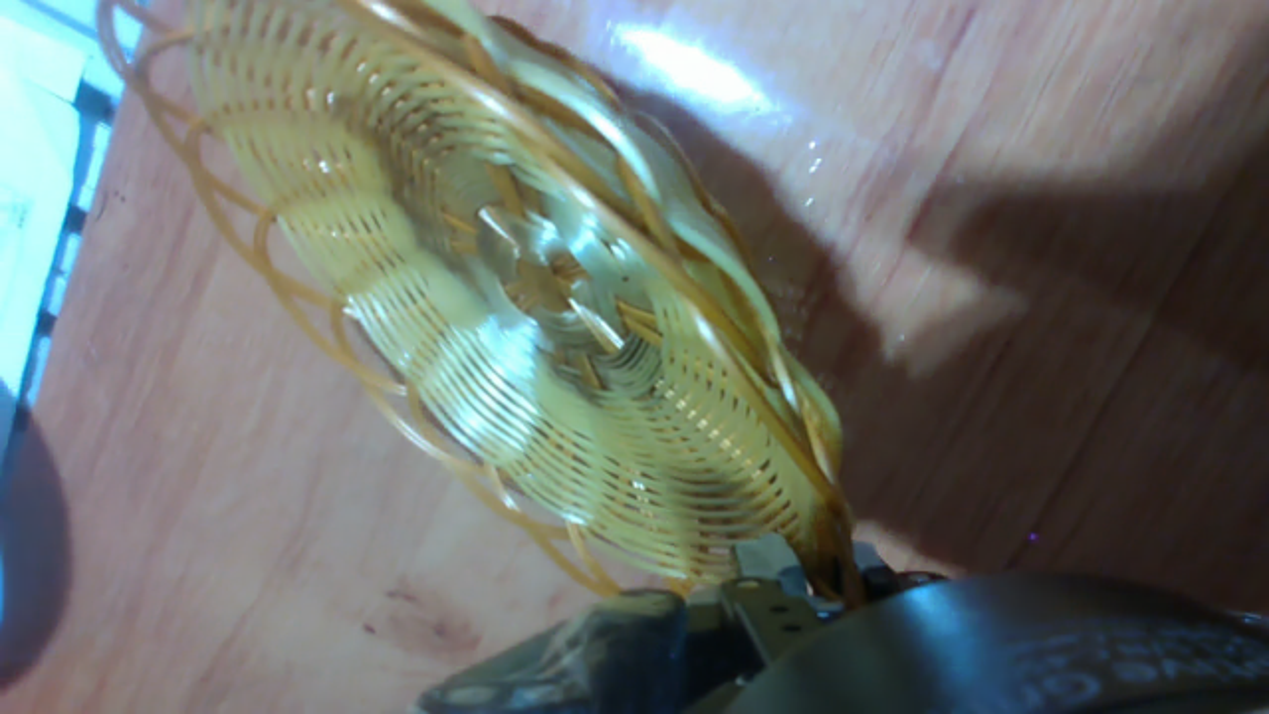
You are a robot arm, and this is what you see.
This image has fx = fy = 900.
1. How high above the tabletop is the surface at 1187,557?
Around 0.0 centimetres.
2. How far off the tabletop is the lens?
Around 29.9 centimetres.
